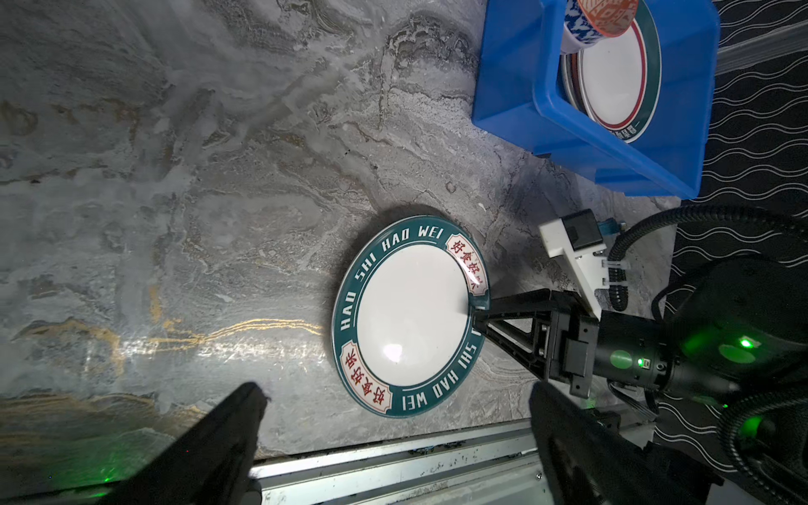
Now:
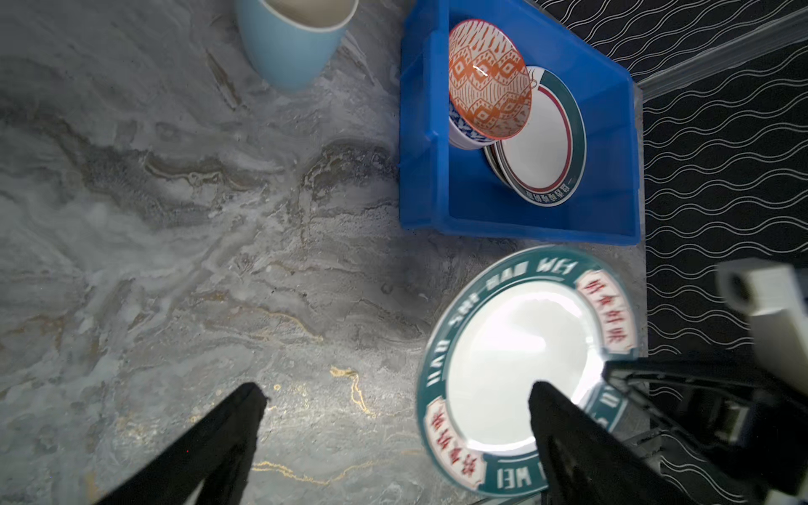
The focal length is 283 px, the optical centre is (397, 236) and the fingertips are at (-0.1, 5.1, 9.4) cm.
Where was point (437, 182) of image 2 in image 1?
[549, 48]
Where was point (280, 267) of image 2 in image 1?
[356, 129]
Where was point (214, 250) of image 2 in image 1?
[295, 88]
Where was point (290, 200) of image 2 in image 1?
[373, 60]
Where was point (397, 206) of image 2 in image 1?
[472, 103]
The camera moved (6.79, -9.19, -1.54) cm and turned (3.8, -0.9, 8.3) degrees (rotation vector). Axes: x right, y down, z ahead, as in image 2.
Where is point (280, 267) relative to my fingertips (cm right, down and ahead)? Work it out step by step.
In image 1: (356, 129)
Lens distortion: small, but non-square pixels can throw off triangulation
Estimated depth ≈ 26.7 cm
Right of the camera ≈ -11.0 cm
Down from the camera ≈ 2.7 cm
Offset = (right, down, depth) − fingertips = (-11.0, 2.7, 26.7) − (-0.1, 5.1, 9.4) = (-10.9, -2.4, 17.3) cm
Between the fingers? no
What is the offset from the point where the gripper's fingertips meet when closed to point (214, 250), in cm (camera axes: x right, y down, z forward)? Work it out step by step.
In image 1: (295, 88)
Lens distortion: small, but non-square pixels can throw off triangulation
Estimated depth ≈ 24.3 cm
Right of the camera ≈ -15.6 cm
Down from the camera ≈ 1.1 cm
Offset = (right, down, depth) − fingertips = (-15.6, 1.1, 24.3) − (-0.1, 5.1, 9.4) = (-15.5, -4.0, 14.9) cm
Between the fingers? no
